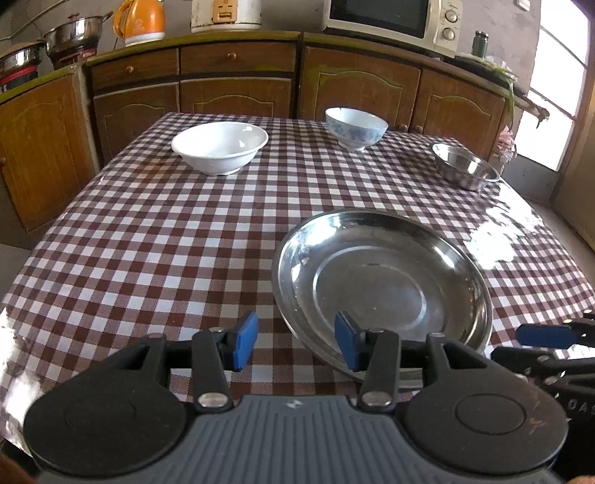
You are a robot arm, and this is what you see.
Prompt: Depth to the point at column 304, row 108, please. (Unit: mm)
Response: Approx. 779mm.

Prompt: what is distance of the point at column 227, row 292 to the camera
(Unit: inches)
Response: Approx. 9.8in.

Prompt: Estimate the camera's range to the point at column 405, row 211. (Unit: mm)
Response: Approx. 372mm.

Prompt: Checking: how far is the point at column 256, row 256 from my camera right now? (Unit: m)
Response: Approx. 0.286m.

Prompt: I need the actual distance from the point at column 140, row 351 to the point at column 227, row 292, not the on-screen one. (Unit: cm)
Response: Approx. 16.8cm.

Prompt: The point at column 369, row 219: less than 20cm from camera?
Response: No.

